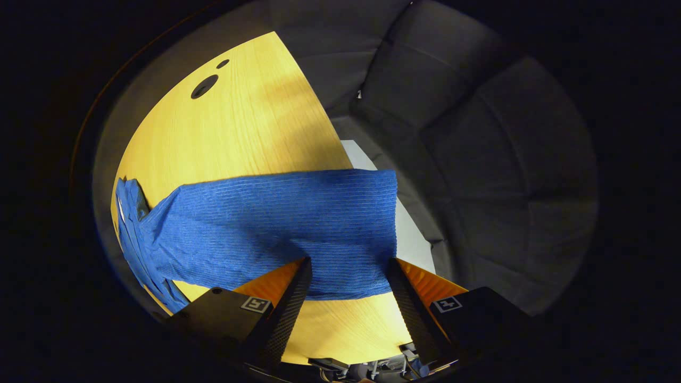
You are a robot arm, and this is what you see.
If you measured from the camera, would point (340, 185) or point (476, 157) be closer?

point (340, 185)

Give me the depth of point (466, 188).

48.3 centimetres

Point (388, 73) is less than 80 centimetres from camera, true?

yes

